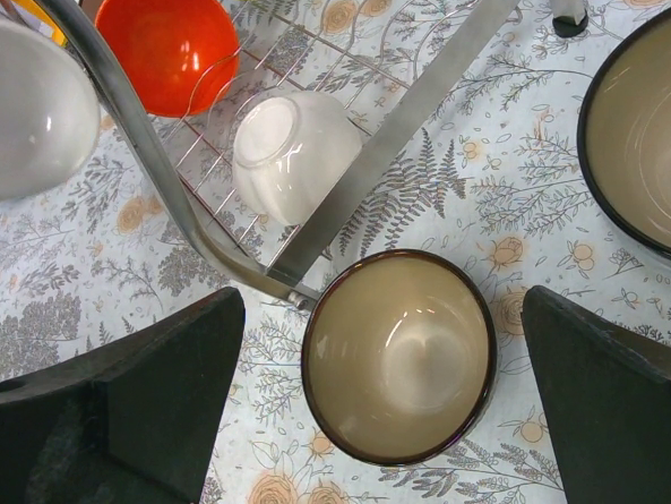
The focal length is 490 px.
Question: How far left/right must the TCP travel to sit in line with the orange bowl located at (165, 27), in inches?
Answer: left: 7.3 inches

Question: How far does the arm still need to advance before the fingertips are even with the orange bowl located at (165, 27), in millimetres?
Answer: 321 millimetres

